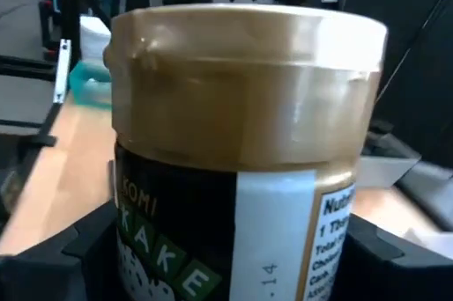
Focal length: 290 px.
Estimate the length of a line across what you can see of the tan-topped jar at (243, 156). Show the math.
Real span: about 5.5 cm
Edges: (116, 156), (359, 156)
Span in the image = 359 - 116 = 243 px
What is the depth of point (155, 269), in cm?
6.2
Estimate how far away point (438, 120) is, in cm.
172.2
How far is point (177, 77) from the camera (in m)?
0.054
